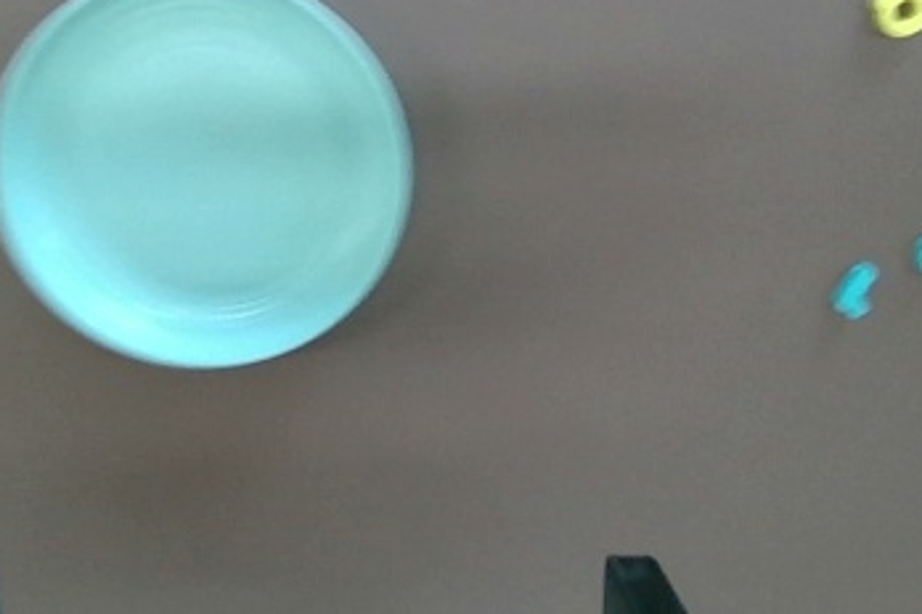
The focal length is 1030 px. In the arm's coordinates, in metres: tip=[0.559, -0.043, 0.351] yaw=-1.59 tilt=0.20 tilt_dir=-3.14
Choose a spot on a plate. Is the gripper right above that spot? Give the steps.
Plate: pixel (197, 152)
Going straight down, the gripper lands at: (342, 112)
Offset right in the image ~ -0.073 m
Offset up in the image ~ -0.018 m
Image right, in the arm's axes = (cos(yaw), sin(yaw)) = (cos(-1.59), sin(-1.59)) = (-0.019, -1.000)
Image up, in the arm's axes = (-sin(yaw), cos(yaw)) = (1.000, -0.019)
Move = offset right * image right + offset up * image up = -0.073 * (-0.019, -1.000) + (-0.018) * (1.000, -0.019) = (-0.017, 0.073) m
Target = tip + move = (0.559, -0.043) + (-0.017, 0.073) = (0.542, 0.030) m
Length of the move = sqrt((-0.017)**2 + 0.073**2) = 0.075 m
Lined up (within 0.02 m)? 0.075 >= 0.02, so no
